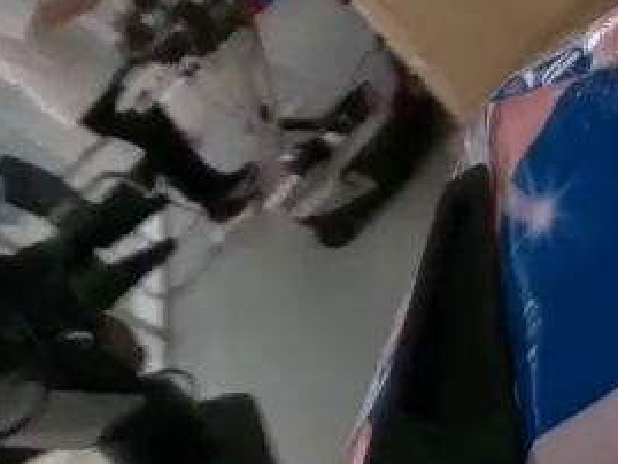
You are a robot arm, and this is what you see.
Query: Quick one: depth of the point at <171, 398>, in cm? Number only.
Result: 65.6
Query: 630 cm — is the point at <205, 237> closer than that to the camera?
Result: Yes.
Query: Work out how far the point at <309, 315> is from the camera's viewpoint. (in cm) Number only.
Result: 243.8
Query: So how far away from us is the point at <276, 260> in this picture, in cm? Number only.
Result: 286.0
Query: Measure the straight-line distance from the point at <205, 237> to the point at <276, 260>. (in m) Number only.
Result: 0.744
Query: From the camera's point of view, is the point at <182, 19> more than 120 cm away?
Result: Yes.
